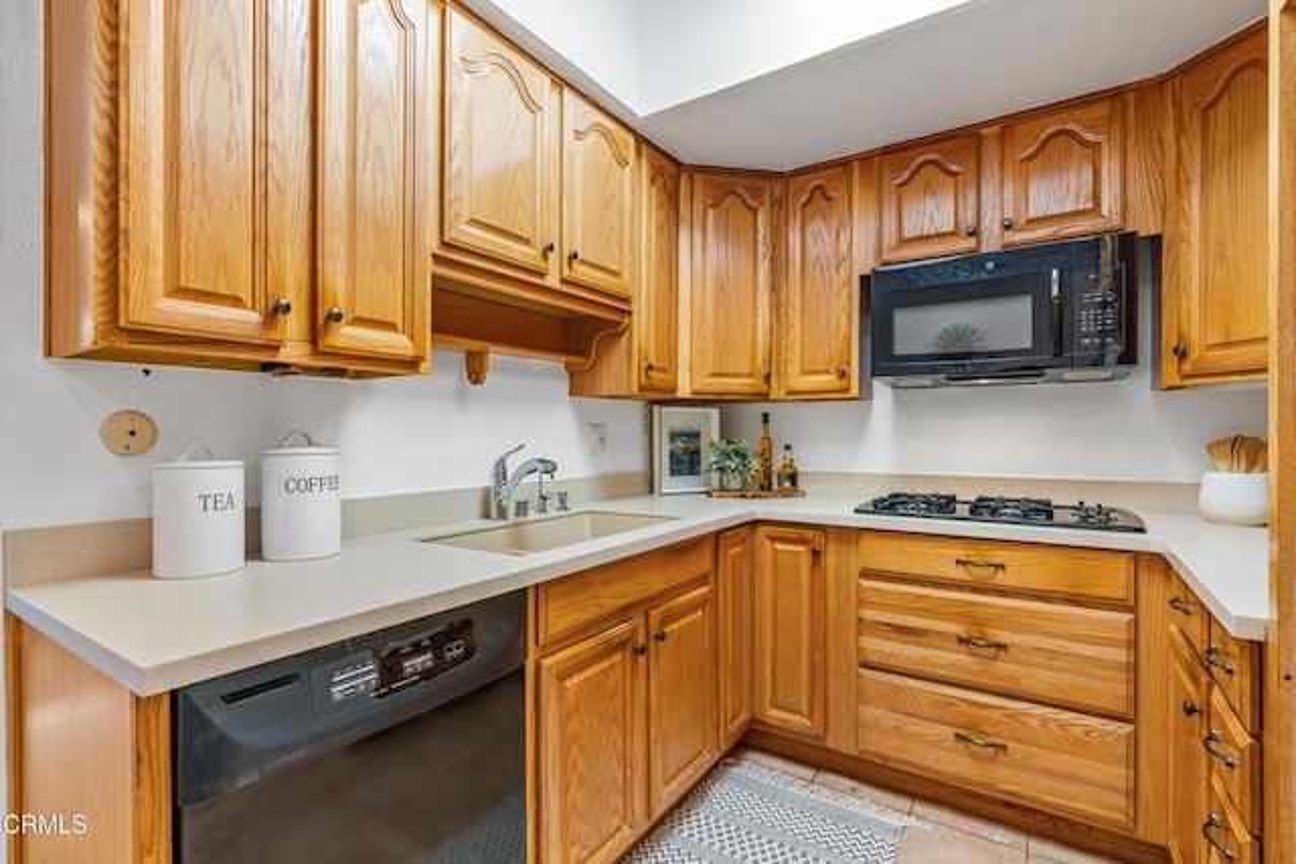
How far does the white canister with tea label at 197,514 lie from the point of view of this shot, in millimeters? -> 1167 mm
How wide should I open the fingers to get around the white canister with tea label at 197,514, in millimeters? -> 137 mm
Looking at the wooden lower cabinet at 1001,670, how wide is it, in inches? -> 31.4 in
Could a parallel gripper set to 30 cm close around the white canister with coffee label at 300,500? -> yes
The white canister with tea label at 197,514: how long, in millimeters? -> 201 mm
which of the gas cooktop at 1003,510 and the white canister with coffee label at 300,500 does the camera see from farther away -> the gas cooktop
